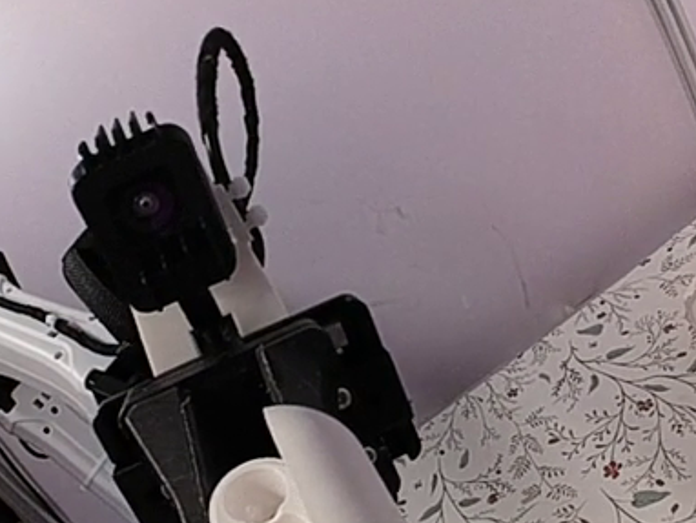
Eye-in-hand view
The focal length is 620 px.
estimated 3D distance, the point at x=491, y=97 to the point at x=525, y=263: 209 millimeters
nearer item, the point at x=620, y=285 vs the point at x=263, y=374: the point at x=263, y=374
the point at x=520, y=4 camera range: 673 millimeters
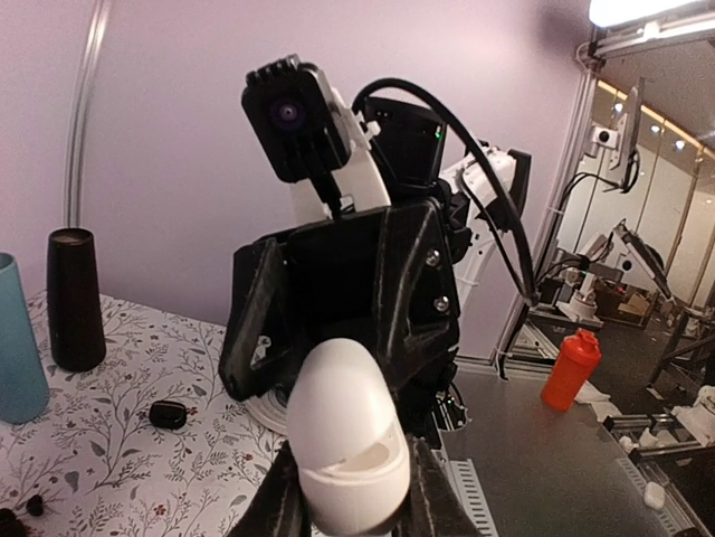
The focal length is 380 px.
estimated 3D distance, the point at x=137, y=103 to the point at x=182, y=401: 577 millimeters
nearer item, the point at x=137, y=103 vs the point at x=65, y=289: the point at x=65, y=289
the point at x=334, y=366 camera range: 81 millimeters
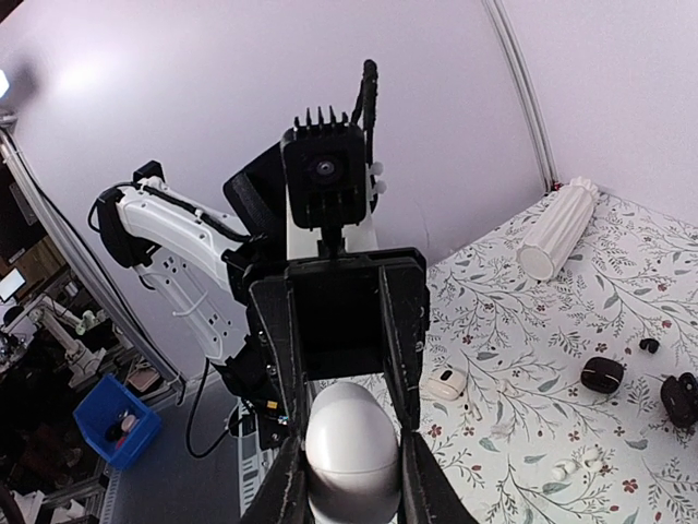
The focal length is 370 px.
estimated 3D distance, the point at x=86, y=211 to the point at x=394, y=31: 709 millimeters
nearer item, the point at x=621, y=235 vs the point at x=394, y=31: the point at x=621, y=235
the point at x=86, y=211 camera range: 613 millimeters
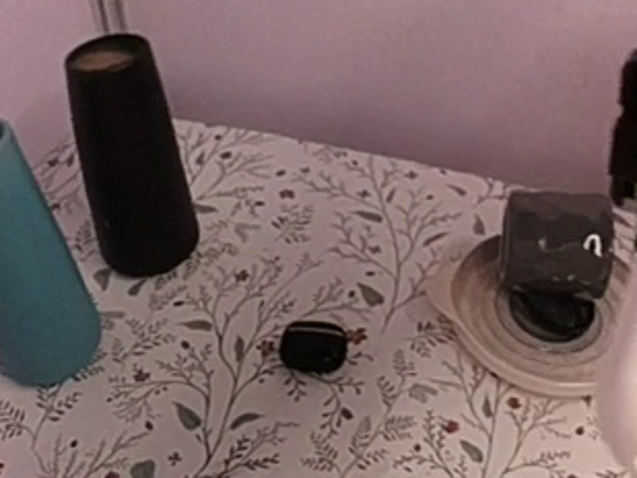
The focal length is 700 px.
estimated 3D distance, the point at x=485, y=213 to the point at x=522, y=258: 152 millimeters
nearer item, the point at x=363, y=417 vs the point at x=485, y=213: the point at x=363, y=417
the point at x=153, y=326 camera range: 595 millimeters
